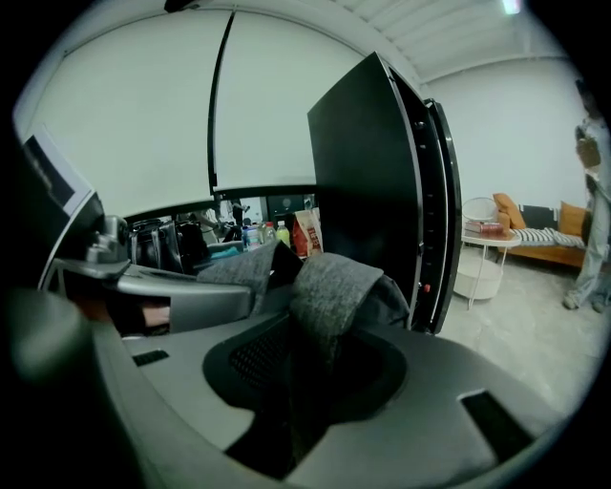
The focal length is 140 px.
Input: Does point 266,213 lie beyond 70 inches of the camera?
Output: Nope.
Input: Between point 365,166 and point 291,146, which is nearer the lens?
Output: Point 365,166.
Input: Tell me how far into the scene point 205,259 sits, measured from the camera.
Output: About 32.1 inches.
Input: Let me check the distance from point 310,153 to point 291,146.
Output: About 4.7 inches.
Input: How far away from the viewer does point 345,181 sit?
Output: About 15.6 inches.
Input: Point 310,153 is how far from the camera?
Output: About 29.4 inches.
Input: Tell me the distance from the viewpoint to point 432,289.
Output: About 19.0 inches.
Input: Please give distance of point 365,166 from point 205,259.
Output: About 38.6 inches.
